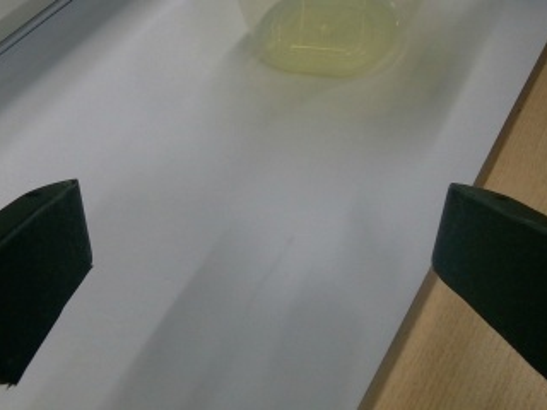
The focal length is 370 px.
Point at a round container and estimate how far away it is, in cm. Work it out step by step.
Pixel: (330, 35)
Endpoints: (253, 39), (399, 39)
Span in pixels = 399 - 253 = 146 px
Actual span ≈ 7.3 cm
Distance from the camera = focal length * actual span / span in pixels = 370 * 7.3 / 146 = 18.5 cm
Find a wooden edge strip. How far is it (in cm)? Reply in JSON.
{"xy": [541, 144], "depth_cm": 16.1}
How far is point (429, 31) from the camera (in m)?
0.184
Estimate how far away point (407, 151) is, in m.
0.151
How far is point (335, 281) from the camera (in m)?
0.128
